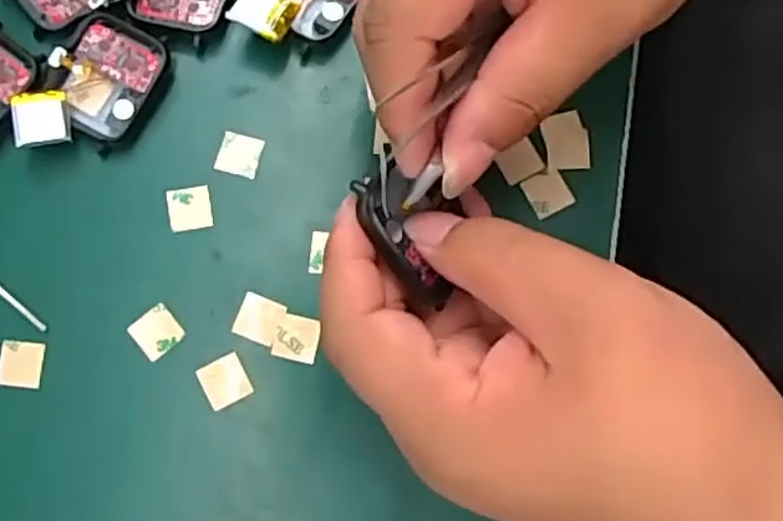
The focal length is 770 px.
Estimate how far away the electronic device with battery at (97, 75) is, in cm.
27.8
